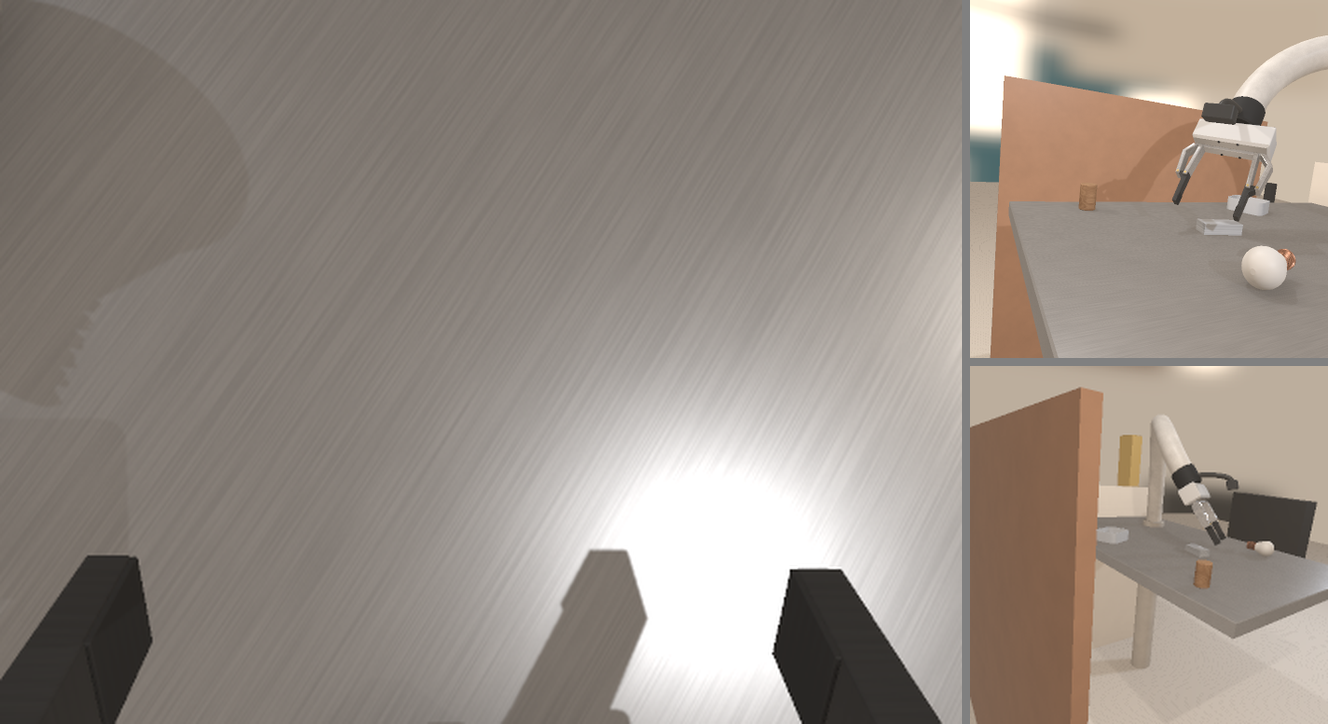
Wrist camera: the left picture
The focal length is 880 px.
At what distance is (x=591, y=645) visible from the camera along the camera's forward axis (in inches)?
7.21

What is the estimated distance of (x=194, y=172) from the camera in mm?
197

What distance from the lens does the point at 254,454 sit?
0.609ft

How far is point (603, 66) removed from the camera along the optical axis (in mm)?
209

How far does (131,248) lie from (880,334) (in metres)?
0.168

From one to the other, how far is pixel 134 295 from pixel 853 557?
0.165 meters

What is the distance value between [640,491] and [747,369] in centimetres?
3.7

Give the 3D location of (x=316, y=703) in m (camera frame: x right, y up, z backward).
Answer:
(-0.033, -0.069, -0.177)

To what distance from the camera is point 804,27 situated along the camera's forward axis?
21.5 cm

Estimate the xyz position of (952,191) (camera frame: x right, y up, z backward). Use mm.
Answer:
(111, 40, -209)

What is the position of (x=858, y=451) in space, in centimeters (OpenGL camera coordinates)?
(8.3, -2.0, -19.5)

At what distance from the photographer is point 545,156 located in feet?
0.669

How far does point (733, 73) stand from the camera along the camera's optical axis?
0.211 m

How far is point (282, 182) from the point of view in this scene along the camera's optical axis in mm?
198

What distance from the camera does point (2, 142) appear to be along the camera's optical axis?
0.195 m
